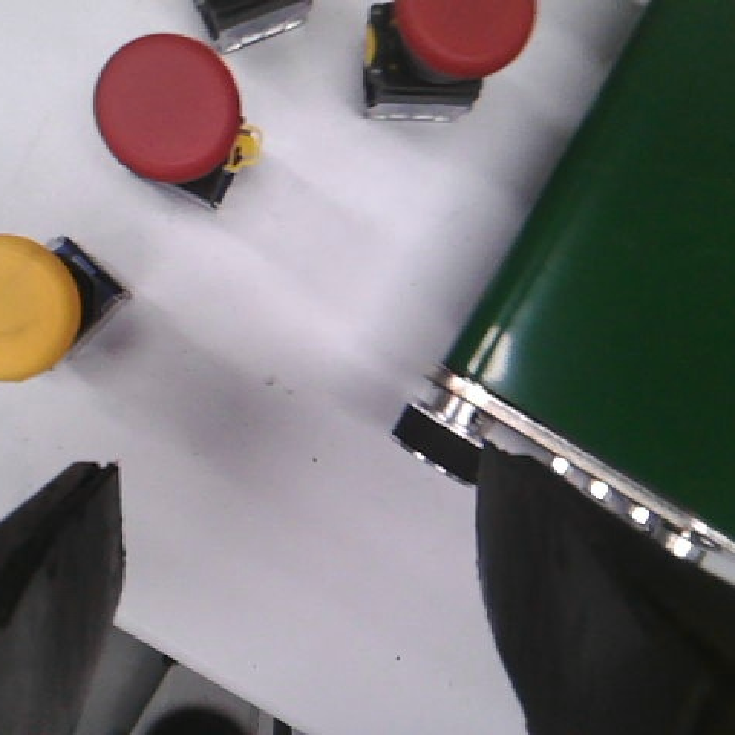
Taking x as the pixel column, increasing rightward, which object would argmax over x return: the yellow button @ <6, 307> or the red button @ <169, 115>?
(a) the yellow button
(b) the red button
(b) the red button
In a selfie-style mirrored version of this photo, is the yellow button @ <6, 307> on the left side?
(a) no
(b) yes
(a) no
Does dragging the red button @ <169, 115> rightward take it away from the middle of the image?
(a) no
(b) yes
(a) no
